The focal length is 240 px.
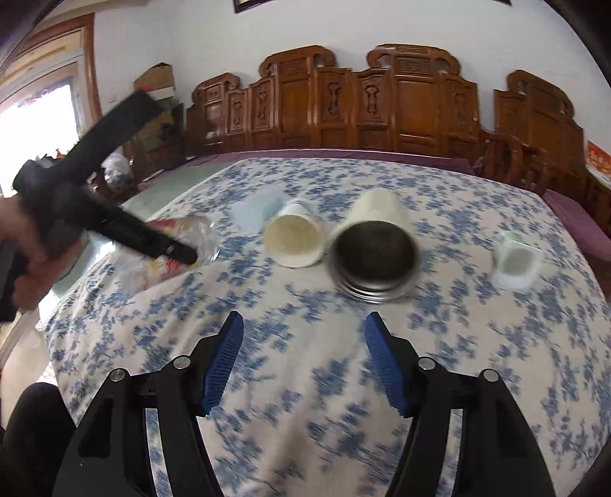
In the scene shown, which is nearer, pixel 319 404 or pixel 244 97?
pixel 319 404

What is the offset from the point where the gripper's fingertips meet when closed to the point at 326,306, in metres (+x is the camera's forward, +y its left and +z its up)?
(0.107, -0.021, -0.013)

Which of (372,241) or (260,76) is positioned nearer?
(372,241)

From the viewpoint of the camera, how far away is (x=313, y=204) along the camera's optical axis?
1.384 ft

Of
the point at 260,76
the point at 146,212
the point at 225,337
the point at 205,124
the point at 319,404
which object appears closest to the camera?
the point at 225,337

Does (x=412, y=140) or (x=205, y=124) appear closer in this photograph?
(x=412, y=140)

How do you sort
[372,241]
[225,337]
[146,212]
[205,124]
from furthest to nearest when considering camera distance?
1. [205,124]
2. [146,212]
3. [372,241]
4. [225,337]

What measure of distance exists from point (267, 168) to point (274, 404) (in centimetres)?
61.4

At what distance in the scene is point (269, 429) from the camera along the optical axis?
143mm

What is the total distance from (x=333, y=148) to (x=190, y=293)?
3.930 feet

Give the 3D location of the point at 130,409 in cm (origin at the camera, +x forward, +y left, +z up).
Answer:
(5.0, 5.9, -5.1)

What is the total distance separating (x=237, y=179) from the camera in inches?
23.55

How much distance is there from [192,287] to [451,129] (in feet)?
4.259

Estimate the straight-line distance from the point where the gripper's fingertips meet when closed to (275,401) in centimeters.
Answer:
8.8

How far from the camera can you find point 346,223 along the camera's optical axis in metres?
0.196

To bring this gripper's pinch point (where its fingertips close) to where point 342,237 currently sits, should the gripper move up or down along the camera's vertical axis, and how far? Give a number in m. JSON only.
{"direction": "up", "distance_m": 0.054}

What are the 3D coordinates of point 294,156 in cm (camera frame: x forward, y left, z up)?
(116.6, 5.1, 53.7)

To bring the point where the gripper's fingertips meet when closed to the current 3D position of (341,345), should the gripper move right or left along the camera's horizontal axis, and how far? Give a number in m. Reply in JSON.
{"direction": "right", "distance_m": 0.033}

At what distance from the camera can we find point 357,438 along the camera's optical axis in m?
0.131

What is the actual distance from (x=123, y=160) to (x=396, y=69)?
198.6cm

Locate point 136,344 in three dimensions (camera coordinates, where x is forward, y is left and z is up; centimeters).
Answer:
(21.0, 19.6, -10.1)

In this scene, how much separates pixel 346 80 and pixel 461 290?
1.308m

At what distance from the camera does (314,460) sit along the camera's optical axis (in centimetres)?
12.1

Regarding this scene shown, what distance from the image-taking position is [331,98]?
1108 millimetres

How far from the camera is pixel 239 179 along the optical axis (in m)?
0.591

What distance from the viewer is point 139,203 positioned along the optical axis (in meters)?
0.637

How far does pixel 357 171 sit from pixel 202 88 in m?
1.712
